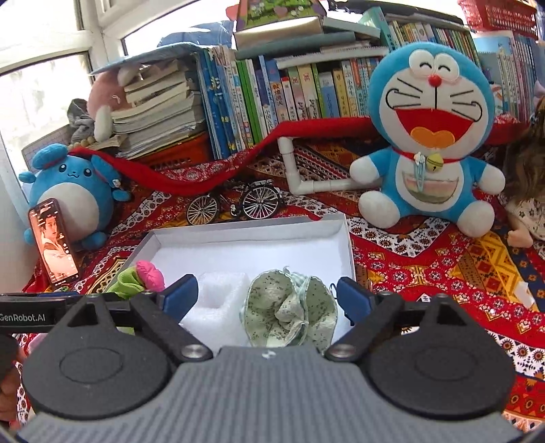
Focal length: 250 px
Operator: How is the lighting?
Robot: Bright daylight from the windows
Operator: Estimate the distance from the camera to the pale floral scrunchie seen at (290, 312). In meters, please.
Robot: Approximately 0.186 meters.
Operator: How far away from the viewer does the point at (311, 43) sit (meters)?
Robot: Approximately 0.361 meters.
Operator: The spot seen at (221, 300) or the point at (311, 32): which one is nearer the camera?
Robot: The spot seen at (221, 300).
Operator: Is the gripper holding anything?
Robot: It doesn't appear to be holding anything, as its jaws are open with a gap between them.
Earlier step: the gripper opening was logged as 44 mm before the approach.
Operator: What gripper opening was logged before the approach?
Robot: 44 mm
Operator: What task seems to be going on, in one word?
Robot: Sorting
